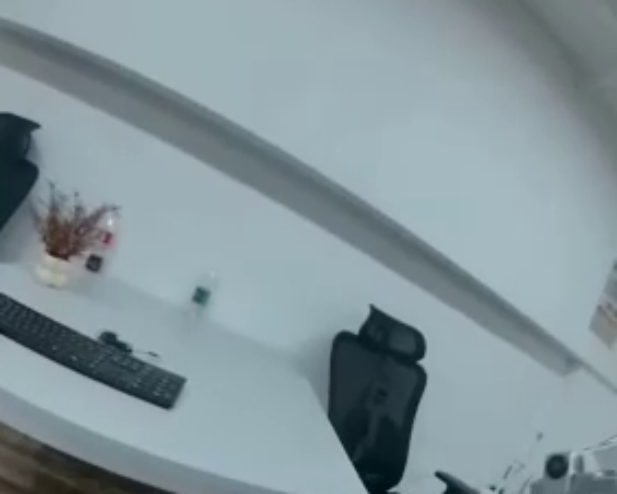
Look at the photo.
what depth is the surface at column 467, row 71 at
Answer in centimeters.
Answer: 149.0
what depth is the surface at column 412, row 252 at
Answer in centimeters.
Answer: 153.8
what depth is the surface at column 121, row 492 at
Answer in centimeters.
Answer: 105.3
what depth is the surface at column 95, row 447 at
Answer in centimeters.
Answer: 37.1
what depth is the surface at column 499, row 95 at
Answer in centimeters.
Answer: 152.1
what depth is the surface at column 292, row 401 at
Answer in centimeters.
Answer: 82.1
